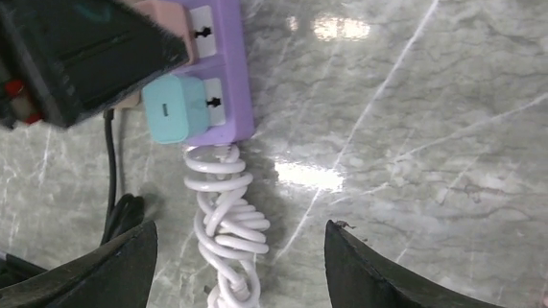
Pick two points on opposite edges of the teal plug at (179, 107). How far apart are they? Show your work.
Real span ≈ 4.2 cm
Endpoints: (146, 113), (206, 103)
Span in pixels = √((206 − 146)² + (113 − 103)²) = 61 px
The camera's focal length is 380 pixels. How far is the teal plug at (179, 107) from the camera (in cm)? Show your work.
Distance from the camera = focal length × real span / span in pixels = 380 × 4.2 / 61 = 26.2 cm
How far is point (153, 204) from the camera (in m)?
0.369
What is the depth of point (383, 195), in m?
0.271
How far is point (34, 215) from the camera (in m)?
0.459
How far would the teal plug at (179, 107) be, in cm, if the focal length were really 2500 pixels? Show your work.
Distance from the camera = focal length × real span / span in pixels = 2500 × 4.2 / 61 = 172.1 cm
